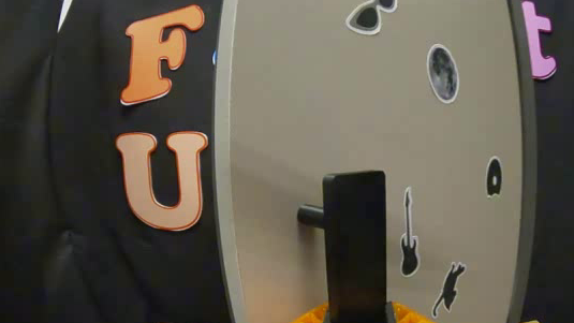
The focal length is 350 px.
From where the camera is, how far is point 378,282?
0.129 meters

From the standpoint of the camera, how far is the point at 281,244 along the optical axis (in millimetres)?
146

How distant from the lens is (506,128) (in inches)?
12.44

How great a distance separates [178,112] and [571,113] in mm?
1256

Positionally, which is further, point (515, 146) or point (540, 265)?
point (540, 265)

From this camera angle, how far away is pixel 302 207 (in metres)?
0.152

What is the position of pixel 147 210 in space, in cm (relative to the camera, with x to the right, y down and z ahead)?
(-43.1, 16.9, 97.8)

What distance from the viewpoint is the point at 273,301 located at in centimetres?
14.0

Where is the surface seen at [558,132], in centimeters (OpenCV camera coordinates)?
(87.5, -10.3, 85.6)

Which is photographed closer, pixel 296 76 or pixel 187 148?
pixel 296 76

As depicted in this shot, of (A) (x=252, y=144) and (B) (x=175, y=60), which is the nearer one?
(A) (x=252, y=144)

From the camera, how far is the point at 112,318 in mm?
1021

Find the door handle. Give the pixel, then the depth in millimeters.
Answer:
(355, 272), 123 millimeters

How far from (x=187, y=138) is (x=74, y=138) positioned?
1.493 ft

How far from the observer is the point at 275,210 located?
14.5cm

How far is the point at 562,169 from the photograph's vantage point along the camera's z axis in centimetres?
85.3

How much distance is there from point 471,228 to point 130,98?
1.010 meters

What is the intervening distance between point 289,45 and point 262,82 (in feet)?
0.086

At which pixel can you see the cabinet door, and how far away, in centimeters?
(335, 109), 16.6 centimeters
